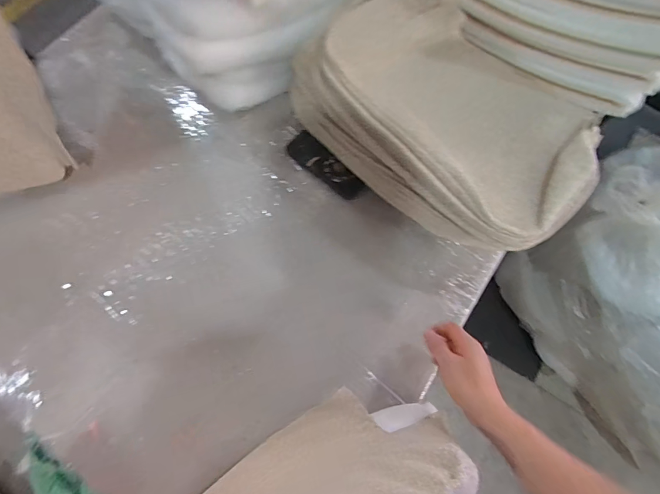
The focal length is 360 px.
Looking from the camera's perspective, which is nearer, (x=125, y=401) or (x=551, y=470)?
(x=551, y=470)

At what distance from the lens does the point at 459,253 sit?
2.072ft

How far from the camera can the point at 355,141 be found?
57.0 centimetres

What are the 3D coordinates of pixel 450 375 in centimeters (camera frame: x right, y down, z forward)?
(16.0, 17.0, 46.4)

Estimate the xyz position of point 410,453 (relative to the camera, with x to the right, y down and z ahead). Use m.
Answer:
(0.093, 0.236, 0.400)

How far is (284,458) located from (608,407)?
972 millimetres

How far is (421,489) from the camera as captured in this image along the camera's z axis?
13.53 inches

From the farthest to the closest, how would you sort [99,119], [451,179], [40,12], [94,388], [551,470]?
[40,12], [99,119], [94,388], [451,179], [551,470]

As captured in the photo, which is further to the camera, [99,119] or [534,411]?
[534,411]

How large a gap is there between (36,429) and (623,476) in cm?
154.5

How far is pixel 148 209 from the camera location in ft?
2.08

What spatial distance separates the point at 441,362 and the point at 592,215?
0.73 meters

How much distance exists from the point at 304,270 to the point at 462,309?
284 millimetres

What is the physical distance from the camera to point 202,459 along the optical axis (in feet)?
1.73

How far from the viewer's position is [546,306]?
103.9cm

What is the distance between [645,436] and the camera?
0.87 meters

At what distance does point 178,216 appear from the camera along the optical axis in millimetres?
636

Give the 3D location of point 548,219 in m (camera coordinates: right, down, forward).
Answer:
(0.316, -0.039, 0.504)

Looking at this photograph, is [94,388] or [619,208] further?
[619,208]

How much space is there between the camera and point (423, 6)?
0.56 metres

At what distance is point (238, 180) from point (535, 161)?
0.49 m

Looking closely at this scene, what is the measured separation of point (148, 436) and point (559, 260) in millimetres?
1053

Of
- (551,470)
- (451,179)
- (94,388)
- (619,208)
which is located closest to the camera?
(551,470)
